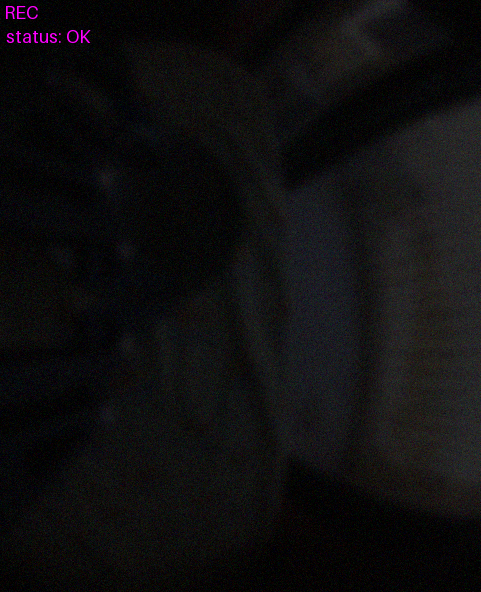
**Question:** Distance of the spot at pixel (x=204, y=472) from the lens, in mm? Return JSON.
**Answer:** {"value_mm": 200}

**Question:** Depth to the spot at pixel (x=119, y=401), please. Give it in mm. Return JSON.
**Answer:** {"value_mm": 176}

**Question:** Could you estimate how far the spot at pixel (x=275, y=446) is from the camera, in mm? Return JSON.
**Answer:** {"value_mm": 240}

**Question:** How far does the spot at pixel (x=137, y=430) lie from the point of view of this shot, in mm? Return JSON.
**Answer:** {"value_mm": 178}

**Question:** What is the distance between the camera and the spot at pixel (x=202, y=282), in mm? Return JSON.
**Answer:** {"value_mm": 121}

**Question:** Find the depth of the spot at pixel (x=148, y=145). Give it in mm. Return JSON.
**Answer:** {"value_mm": 119}

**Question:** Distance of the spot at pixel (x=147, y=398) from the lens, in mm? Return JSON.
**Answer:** {"value_mm": 187}

